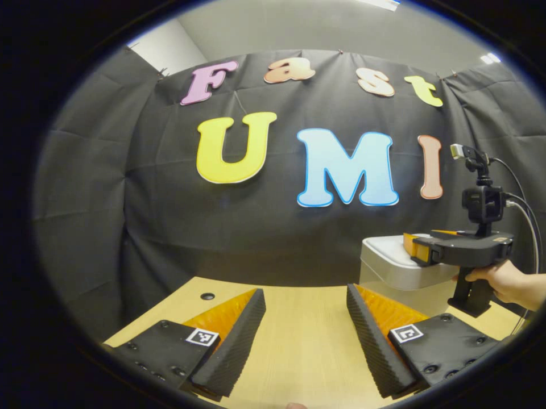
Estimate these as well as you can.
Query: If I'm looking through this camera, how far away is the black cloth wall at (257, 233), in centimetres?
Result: About 69.8 centimetres
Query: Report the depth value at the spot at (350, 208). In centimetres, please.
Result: About 65.3 centimetres
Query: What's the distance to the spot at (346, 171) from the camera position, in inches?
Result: About 25.4 inches
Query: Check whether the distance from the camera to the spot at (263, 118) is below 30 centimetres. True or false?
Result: False
